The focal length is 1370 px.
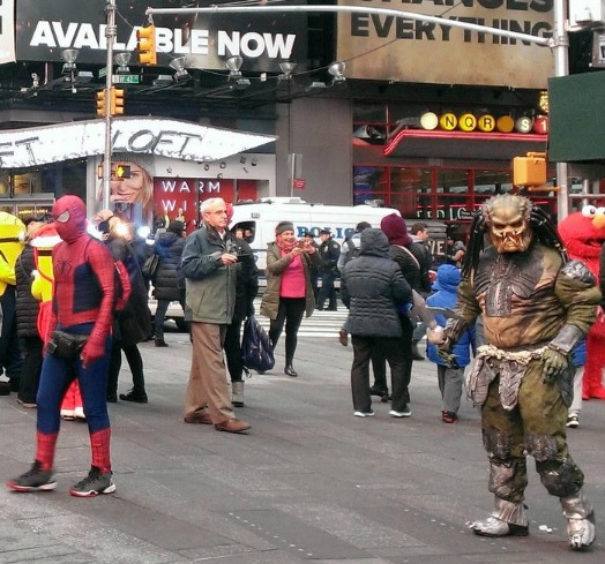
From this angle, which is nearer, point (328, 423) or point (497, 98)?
point (328, 423)

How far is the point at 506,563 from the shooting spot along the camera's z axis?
6.82 m

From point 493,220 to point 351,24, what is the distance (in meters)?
35.4

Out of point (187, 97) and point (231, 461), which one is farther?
point (187, 97)

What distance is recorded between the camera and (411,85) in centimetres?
4402

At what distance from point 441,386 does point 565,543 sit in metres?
5.26

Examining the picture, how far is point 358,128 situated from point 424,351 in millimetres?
24945

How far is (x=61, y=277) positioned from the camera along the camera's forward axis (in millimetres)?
8441

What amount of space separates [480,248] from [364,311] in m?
4.44

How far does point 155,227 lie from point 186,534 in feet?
108

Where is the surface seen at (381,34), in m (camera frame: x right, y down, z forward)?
(2.43, -7.62, 42.11)

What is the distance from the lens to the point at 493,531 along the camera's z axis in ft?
24.1

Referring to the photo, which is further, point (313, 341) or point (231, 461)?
point (313, 341)

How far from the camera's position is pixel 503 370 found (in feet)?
23.6

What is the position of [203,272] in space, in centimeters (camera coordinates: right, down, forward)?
(-78, -7, 1082)

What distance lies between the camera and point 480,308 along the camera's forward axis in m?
7.55

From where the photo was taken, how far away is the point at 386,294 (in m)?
11.9

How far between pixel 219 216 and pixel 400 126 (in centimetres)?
3331

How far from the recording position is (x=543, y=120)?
149 ft

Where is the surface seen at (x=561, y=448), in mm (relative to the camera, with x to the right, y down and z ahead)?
(1351, 866, 7117)

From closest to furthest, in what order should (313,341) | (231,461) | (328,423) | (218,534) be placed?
(218,534) < (231,461) < (328,423) < (313,341)

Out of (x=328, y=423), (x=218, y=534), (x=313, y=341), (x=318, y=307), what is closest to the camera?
(x=218, y=534)

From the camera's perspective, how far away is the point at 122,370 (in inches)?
601
